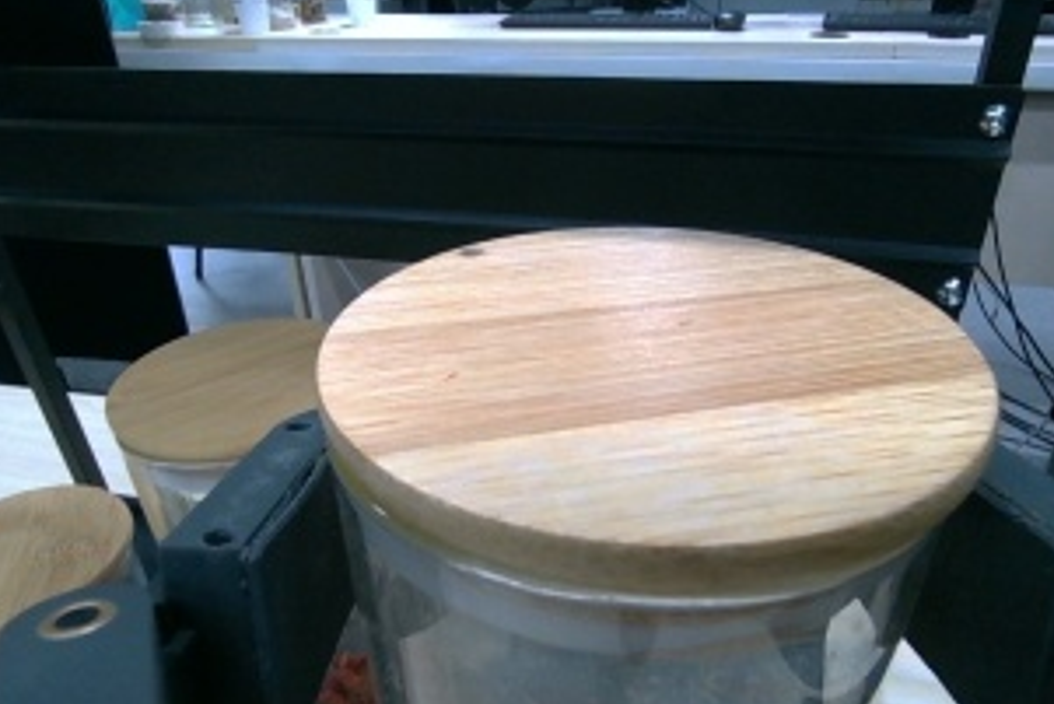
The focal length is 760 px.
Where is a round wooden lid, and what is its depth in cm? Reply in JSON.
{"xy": [653, 411], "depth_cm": 6.3}
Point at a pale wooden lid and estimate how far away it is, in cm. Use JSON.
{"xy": [36, 548], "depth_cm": 24.9}
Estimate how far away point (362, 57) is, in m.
1.540
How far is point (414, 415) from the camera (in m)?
0.063
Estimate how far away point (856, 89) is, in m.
0.209
